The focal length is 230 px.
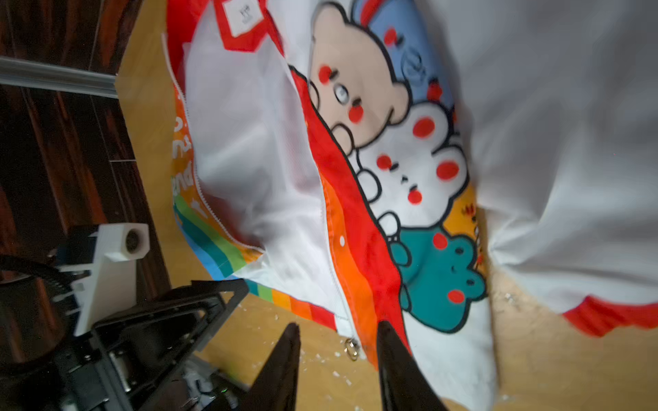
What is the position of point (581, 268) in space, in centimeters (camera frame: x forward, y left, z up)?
(11.6, -12.5, -3.1)

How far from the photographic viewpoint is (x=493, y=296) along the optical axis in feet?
0.546

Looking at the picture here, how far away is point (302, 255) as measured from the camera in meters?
0.275

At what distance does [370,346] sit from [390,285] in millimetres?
79

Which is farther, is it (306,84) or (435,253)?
(306,84)

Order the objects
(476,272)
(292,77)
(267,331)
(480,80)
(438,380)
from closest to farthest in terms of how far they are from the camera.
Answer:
(480,80), (476,272), (438,380), (292,77), (267,331)

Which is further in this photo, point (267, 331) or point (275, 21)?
point (267, 331)

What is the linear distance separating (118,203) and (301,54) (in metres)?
0.733

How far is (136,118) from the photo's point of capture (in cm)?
54.4

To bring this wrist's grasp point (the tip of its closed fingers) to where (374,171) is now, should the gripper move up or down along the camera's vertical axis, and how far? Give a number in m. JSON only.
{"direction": "up", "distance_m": 0.072}

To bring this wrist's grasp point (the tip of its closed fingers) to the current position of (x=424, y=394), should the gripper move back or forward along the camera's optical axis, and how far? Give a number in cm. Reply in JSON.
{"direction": "back", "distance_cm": 4.0}

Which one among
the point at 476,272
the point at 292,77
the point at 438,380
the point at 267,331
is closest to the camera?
the point at 476,272

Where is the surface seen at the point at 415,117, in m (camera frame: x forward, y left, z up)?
(0.142, -0.050, 0.049)

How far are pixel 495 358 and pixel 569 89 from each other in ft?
0.567

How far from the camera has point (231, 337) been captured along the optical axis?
17.65 inches

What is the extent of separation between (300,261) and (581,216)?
0.240m

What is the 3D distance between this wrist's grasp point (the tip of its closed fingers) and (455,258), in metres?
0.099

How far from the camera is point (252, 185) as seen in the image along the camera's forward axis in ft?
0.940

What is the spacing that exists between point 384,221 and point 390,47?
0.108 meters

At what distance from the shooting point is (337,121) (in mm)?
175

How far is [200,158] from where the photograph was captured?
0.277m

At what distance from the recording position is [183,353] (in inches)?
6.70

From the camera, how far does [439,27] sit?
0.430 feet

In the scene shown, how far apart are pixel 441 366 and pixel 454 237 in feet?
0.333

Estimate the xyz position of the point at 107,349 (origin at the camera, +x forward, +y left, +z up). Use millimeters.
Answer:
(156, 156, -93)

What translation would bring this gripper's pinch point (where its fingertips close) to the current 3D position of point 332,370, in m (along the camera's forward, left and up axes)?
(0.194, 0.003, -0.146)

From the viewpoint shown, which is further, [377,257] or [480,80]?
[377,257]
